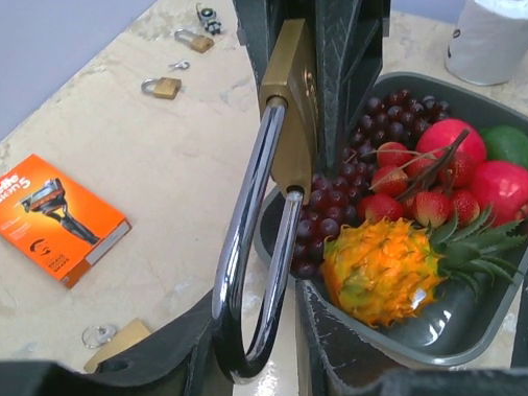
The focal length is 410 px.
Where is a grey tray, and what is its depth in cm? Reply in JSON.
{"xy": [455, 329], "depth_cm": 40.6}
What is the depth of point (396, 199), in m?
0.44
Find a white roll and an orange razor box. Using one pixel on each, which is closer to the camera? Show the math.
White roll: at (504, 14), depth: about 53.7 cm
Orange razor box: at (64, 227), depth: about 46.5 cm
Depths: 46.5 < 53.7
Closer to the camera: orange razor box
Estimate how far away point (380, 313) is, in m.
0.36
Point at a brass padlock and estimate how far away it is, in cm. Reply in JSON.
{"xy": [200, 44], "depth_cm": 67.3}
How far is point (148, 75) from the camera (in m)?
0.64
